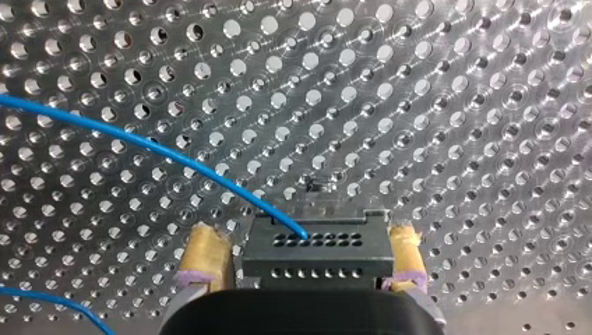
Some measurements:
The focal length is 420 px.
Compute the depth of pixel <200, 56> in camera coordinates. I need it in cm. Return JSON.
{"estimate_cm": 22.8}
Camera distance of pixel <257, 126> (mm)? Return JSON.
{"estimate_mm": 243}
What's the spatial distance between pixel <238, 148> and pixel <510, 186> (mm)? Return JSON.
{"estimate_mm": 164}
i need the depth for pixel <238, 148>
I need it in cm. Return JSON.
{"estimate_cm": 24.9}
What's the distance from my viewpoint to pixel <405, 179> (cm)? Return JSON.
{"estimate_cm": 25.3}
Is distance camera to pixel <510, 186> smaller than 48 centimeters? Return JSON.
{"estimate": true}
